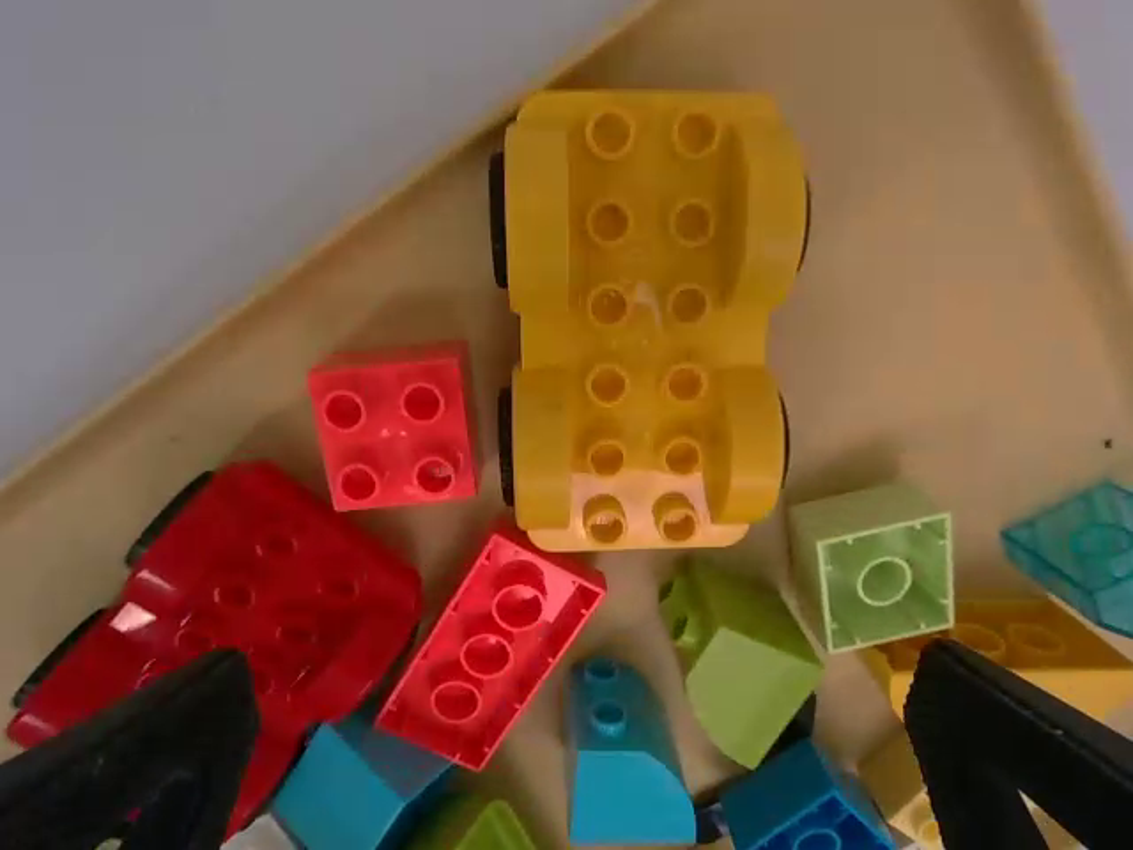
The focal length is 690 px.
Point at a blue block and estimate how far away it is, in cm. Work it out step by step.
Location: (806, 799)
Edges: (721, 794), (864, 794)
Apparent size = 864 - 721 = 143 px
True size ~ 4.0 cm
Distance = focal length * true size / apparent size = 690 * 4.0 / 143 = 19.3 cm
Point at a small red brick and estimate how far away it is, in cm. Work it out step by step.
Location: (393, 427)
Edges: (386, 352), (403, 505)
Apparent size = sqrt((403 - 386)**2 + (505 - 352)**2) = 154 px
True size ~ 3.5 cm
Distance = focal length * true size / apparent size = 690 * 3.5 / 154 = 15.7 cm
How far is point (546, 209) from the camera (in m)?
0.129
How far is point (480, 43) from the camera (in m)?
0.148
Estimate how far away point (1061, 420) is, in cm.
18.4
